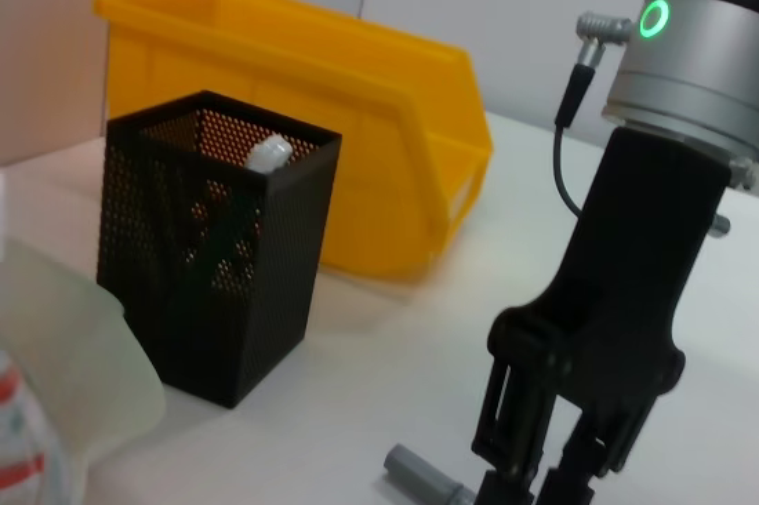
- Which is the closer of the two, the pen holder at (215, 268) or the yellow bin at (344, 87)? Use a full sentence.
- Of the pen holder at (215, 268) and the yellow bin at (344, 87), the camera is closer to the pen holder.
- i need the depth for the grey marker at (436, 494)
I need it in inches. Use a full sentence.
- Looking through the camera, the grey marker at (436, 494) is about 12.8 inches away.
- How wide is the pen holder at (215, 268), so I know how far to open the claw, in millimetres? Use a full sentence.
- In reality, the pen holder at (215, 268) is 95 millimetres wide.
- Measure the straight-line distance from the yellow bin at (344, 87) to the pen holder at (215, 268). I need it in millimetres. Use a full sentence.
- The distance from the yellow bin at (344, 87) to the pen holder at (215, 268) is 142 millimetres.
